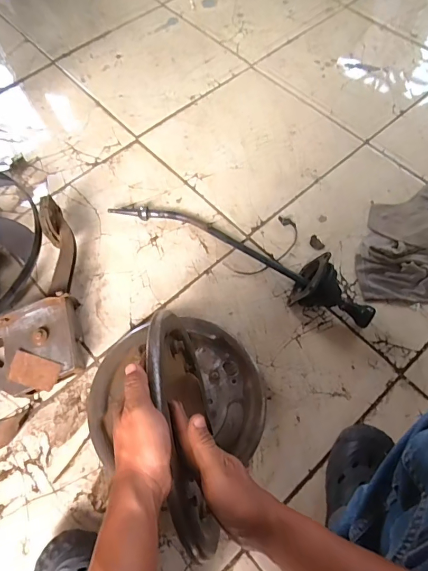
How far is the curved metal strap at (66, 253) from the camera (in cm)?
78.8
